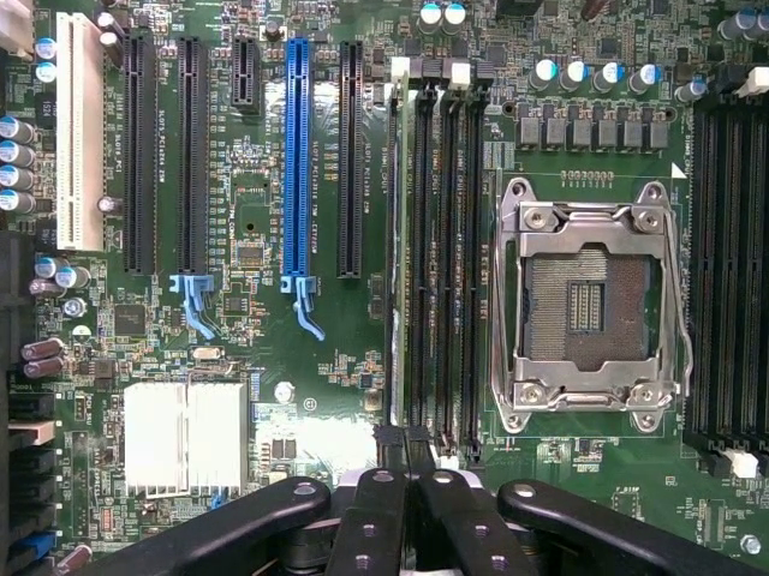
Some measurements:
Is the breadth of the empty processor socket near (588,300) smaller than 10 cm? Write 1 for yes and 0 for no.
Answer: 1
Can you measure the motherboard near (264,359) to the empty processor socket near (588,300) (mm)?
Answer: 132
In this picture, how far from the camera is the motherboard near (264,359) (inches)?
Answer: 7.4
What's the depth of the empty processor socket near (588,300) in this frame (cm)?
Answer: 19.0
